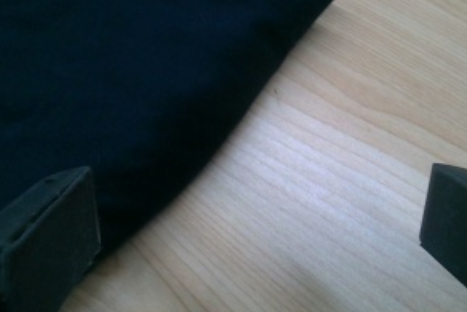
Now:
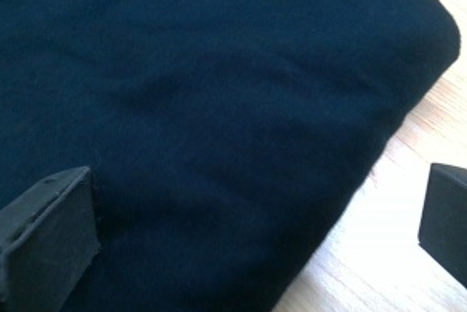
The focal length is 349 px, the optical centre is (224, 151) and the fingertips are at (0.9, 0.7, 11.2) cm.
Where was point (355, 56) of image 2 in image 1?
out of view
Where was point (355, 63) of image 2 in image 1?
out of view
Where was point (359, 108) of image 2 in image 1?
[236, 17]
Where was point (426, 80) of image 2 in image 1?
[311, 2]
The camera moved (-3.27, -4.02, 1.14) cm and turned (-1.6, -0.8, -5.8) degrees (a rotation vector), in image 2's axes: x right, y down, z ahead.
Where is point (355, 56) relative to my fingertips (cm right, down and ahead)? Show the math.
In image 1: out of view, so can't triangulate
Depth ≈ 12.7 cm
Right of the camera = (x - centre x) × depth / focal length = (355 - 224) × 12.7 / 349 = 4.8 cm
Down from the camera = (y - centre y) × depth / focal length = (56 - 151) × 12.7 / 349 = -3.5 cm
From the fingertips = (right, down, depth) - fingertips = (4.8, -3.5, 12.7) - (0.9, 0.7, 11.2) = (3.9, -4.2, 1.5) cm
Between the fingers? no
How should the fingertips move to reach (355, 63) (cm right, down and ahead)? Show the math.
In image 1: out of view, so can't triangulate
Depth ≈ 12.6 cm
Right of the camera = (x - centre x) × depth / focal length = (355 - 224) × 12.6 / 349 = 4.7 cm
Down from the camera = (y - centre y) × depth / focal length = (63 - 151) × 12.6 / 349 = -3.2 cm
From the fingertips = (right, down, depth) - fingertips = (4.7, -3.2, 12.6) - (0.9, 0.7, 11.2) = (3.8, -3.9, 1.4) cm
Between the fingers? no
